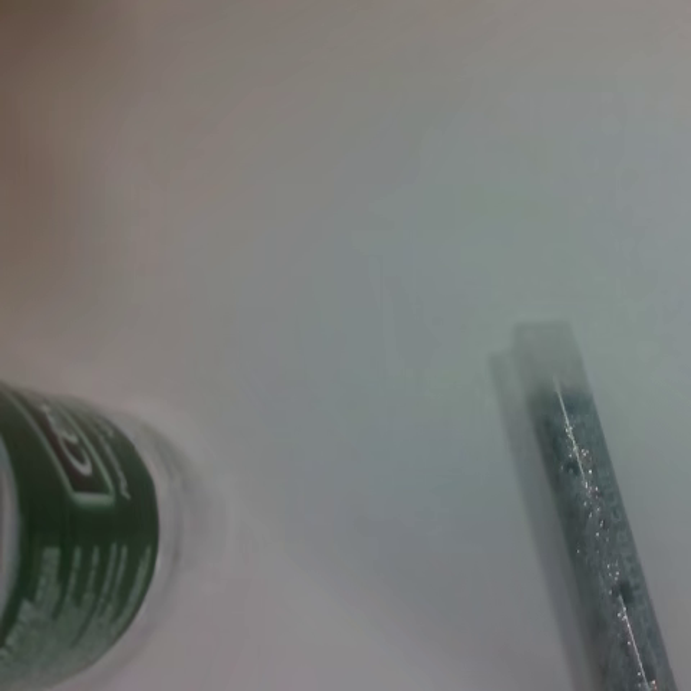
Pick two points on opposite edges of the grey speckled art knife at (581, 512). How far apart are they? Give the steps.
Physical span ≈ 1.4 cm
Edges: (560, 519), (621, 502)
Span in pixels = √((621 - 560)² + (519 - 502)²) = 63 px
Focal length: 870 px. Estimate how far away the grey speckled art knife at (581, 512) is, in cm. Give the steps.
Distance from the camera = focal length · physical span / span in pixels = 870 · 1.4 / 63 = 19.3 cm
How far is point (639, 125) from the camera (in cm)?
21.5
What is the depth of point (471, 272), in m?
0.21
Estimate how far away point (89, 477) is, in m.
0.15
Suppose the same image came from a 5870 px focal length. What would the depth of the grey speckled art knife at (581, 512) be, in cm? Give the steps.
Distance from the camera = focal length · physical span / span in pixels = 5870 · 1.4 / 63 = 130.4 cm
